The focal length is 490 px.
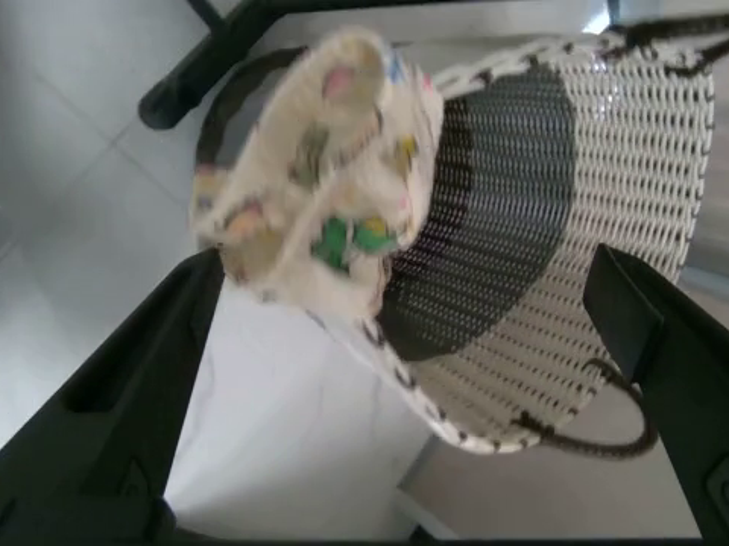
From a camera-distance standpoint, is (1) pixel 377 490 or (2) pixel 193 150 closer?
(2) pixel 193 150

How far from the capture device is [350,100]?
17.3 centimetres

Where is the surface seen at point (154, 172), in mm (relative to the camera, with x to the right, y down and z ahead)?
(-250, -120, 586)

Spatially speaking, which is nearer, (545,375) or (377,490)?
(545,375)

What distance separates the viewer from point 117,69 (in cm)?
52.7

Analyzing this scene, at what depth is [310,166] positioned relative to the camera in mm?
183

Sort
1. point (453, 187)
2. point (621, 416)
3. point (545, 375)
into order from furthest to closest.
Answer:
point (621, 416), point (453, 187), point (545, 375)

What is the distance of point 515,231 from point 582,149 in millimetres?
145

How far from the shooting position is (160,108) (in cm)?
55.1

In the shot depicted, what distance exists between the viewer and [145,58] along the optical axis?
54.0cm

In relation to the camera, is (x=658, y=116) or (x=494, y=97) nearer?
(x=658, y=116)

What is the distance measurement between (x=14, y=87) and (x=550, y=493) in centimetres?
111.5

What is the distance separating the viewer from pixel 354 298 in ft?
0.735

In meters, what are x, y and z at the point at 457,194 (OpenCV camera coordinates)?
(0.139, -0.117, 0.734)

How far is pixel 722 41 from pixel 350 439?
86.2 centimetres

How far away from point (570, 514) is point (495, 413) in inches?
29.23

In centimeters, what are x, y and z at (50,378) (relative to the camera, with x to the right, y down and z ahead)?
(-37.9, 12.8, 59.3)

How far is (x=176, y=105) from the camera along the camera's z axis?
1.820ft

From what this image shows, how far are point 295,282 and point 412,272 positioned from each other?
510mm

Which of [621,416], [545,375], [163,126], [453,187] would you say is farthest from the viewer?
[621,416]

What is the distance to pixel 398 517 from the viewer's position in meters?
1.225

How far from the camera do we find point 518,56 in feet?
0.876

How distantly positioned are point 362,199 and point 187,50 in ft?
1.595
